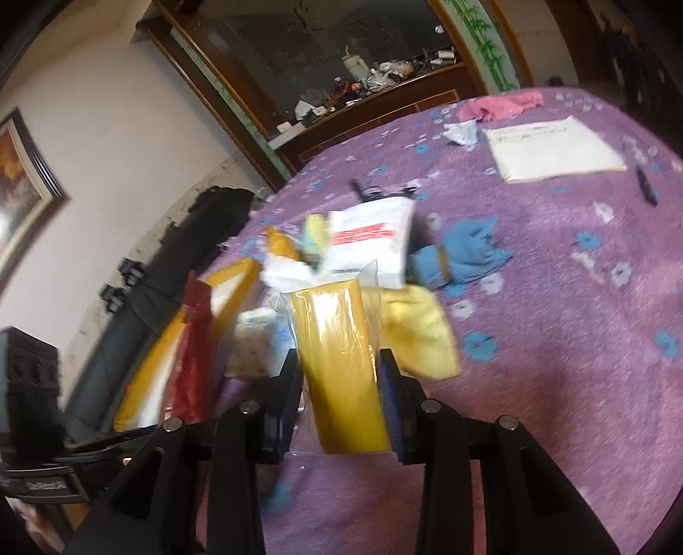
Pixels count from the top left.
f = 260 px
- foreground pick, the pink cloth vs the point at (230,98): The pink cloth
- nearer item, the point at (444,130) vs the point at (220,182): The point at (444,130)
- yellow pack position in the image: (342,372)
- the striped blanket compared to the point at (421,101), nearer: Can't see any striped blanket
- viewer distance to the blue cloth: 6.7 inches
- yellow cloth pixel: (423,337)
